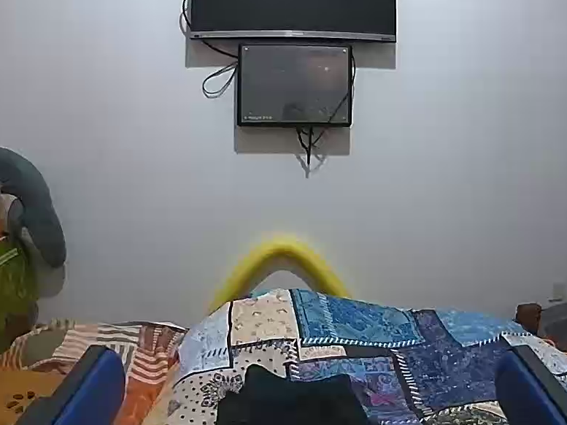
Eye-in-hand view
Determine the physical width of the smaller dark screen at column 294, row 85. A rough figure will do.
Answer: About 0.4 meters.
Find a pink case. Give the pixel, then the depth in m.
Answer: Not in frame.
